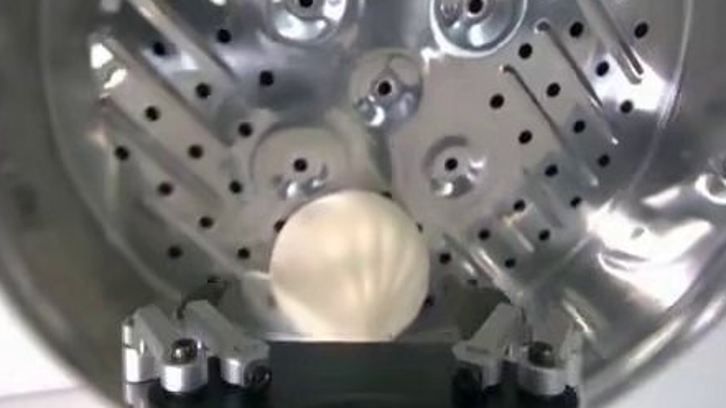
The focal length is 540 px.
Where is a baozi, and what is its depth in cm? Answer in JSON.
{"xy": [348, 265], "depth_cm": 23.8}
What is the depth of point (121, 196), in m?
0.244
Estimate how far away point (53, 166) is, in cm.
21.4
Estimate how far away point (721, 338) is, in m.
0.480
